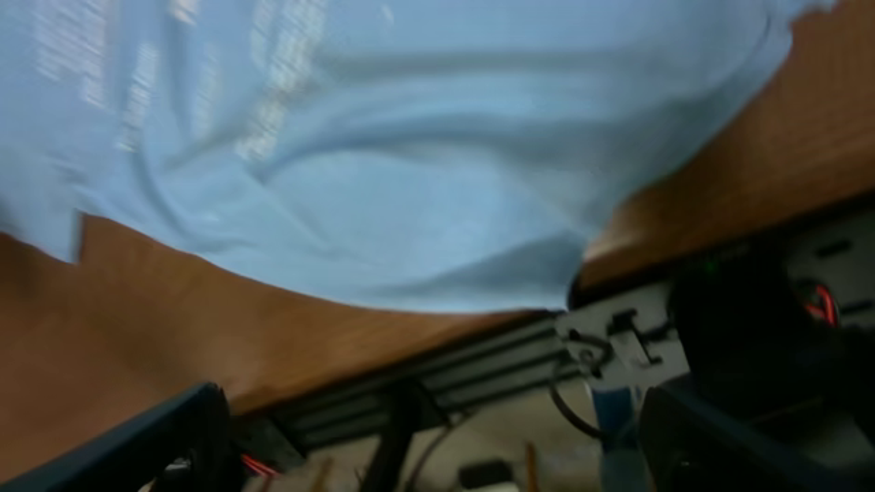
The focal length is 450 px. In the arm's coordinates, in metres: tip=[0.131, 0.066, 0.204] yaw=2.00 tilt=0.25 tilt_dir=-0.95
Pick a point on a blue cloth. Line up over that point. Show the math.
Blue cloth: pixel (387, 151)
Spot straight below the gripper: (518, 147)
Offset right in the picture ≈ -0.090 m
Offset up in the picture ≈ -0.009 m
Picture right, in the arm's axes = (cos(yaw), sin(yaw)) = (cos(2.00), sin(2.00)) = (-0.416, 0.909)
Picture up, in the arm's axes = (-sin(yaw), cos(yaw)) = (-0.909, -0.416)
Move = offset right * picture right + offset up * picture up = -0.090 * (-0.416, 0.909) + (-0.009) * (-0.909, -0.416) = (0.046, -0.078) m
New position = tip + move = (0.131, 0.066) + (0.046, -0.078) = (0.177, -0.012) m
Distance to move = sqrt(0.046^2 + (-0.078)^2) = 0.091 m
Lined up before the move (within 0.02 m)? 0.091 >= 0.02, so no
